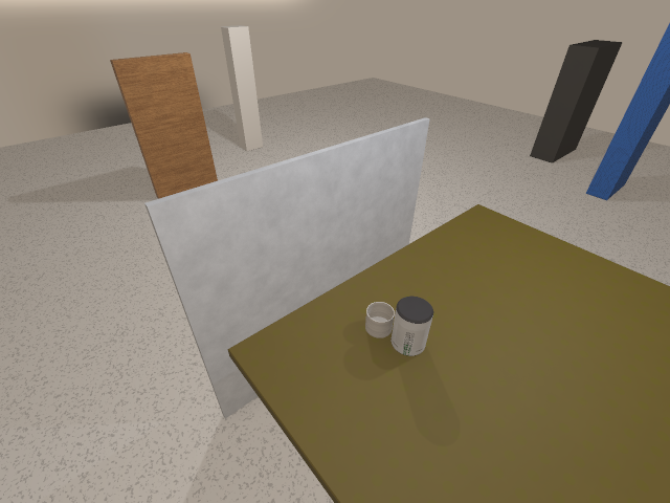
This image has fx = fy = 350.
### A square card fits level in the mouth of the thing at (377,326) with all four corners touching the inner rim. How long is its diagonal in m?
0.06 m

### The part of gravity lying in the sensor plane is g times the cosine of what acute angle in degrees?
37°

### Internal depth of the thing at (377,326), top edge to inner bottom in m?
0.05 m

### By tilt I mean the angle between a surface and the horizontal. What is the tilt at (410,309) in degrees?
0°

